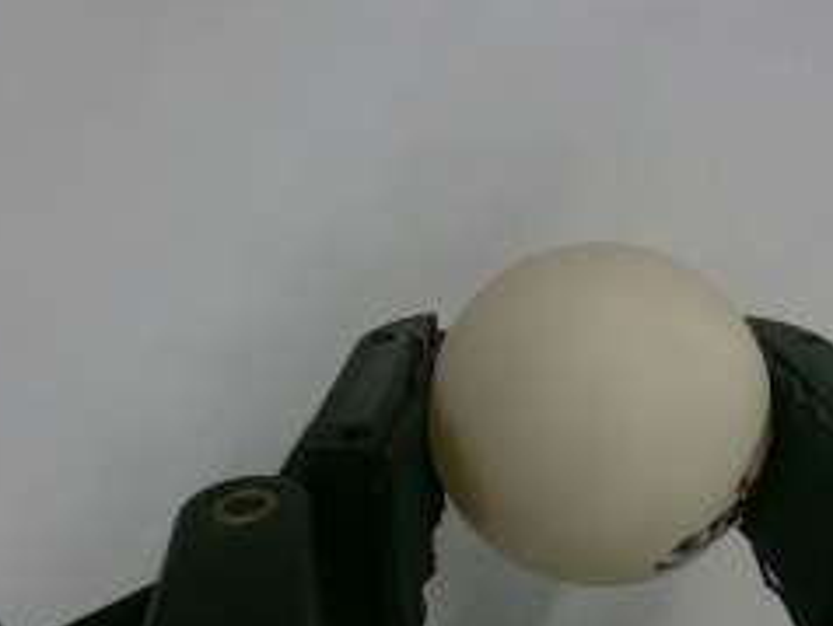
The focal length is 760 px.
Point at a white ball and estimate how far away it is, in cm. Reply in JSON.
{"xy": [603, 379], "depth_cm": 6.9}
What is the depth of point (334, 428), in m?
0.068
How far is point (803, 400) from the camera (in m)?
0.072
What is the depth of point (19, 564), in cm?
15.0
